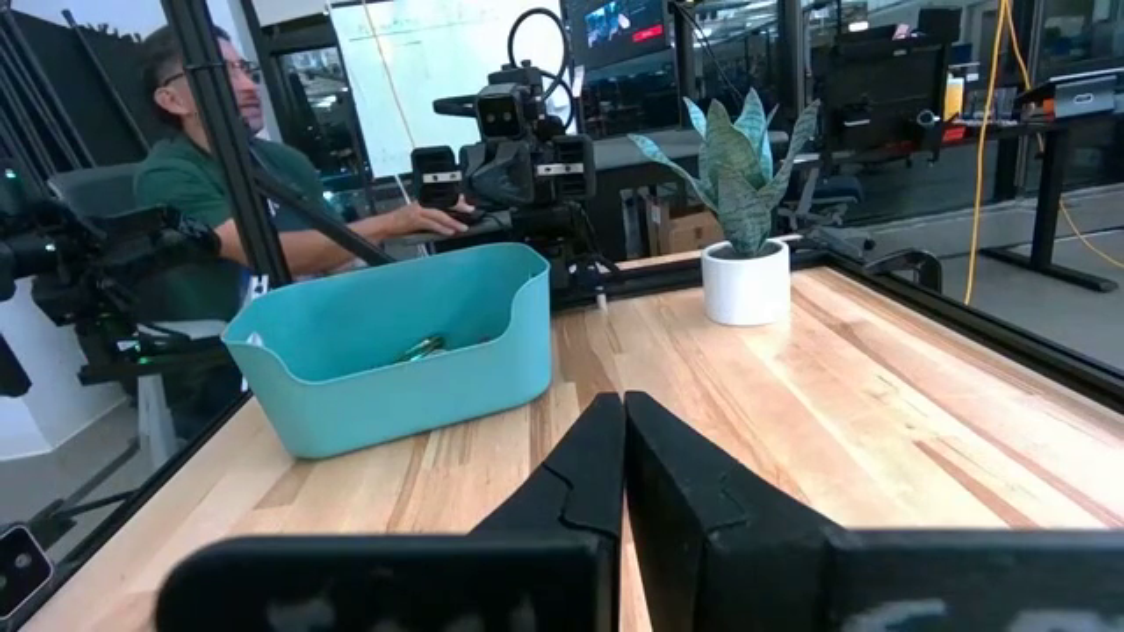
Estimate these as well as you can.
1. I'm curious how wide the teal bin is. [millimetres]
254 mm
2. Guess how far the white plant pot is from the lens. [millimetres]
601 mm
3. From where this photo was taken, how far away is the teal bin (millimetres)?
588 mm
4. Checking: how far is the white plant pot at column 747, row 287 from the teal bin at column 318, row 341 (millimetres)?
452 mm
